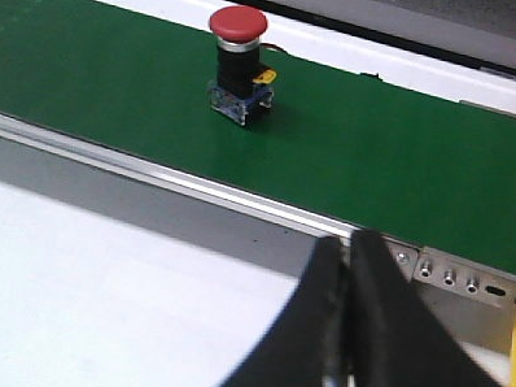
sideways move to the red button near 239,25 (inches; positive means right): -2.9
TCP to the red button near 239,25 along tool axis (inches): 12.1
